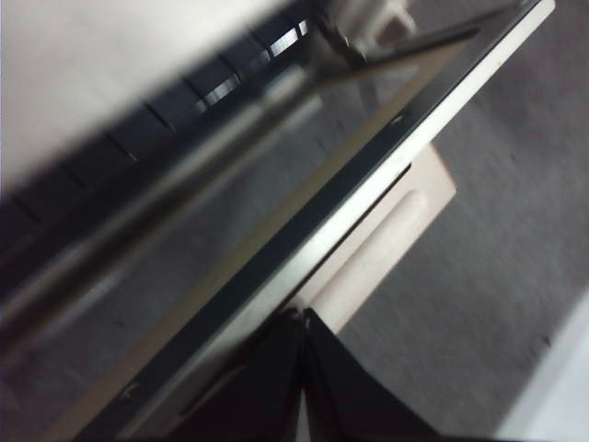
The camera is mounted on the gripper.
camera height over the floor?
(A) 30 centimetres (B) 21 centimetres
A
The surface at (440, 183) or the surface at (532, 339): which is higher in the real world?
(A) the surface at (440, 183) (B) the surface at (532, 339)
A
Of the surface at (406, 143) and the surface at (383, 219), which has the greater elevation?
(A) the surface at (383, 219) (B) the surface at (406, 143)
B
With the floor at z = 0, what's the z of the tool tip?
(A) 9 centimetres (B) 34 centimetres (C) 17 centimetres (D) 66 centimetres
C
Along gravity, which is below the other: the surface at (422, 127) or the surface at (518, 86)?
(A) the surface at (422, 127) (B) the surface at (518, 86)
B
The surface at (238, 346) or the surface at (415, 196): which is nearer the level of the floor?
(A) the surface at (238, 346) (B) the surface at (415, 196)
B
